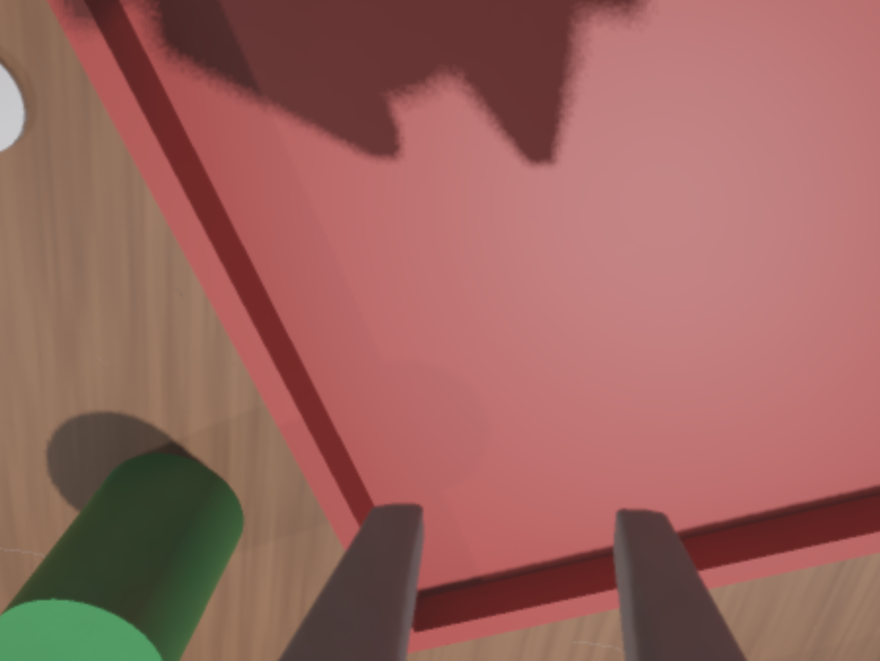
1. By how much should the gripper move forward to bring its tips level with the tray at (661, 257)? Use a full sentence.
Measured along the approach axis, the fingertips are short of the tray by 9.8 centimetres.
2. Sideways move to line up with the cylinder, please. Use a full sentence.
Measured sideways from the fingers, the position of the cylinder is 9.5 centimetres left.
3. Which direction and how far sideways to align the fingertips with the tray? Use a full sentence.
The off-center distance of the tray from the gripper centerline is 3.3 centimetres right.
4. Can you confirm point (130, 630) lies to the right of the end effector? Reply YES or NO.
NO.
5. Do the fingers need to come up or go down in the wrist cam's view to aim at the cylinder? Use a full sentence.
Pointing the TCP at the cylinder means moving it in the image down.
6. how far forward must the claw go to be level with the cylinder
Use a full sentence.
The along-axis distance from the fingertips to the cylinder works out to 5.5 centimetres.
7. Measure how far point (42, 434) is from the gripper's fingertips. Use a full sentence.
Measured from the fingertips, point (42, 434) is 18.2 centimetres away.
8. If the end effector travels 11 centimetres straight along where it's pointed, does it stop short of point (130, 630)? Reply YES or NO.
NO.
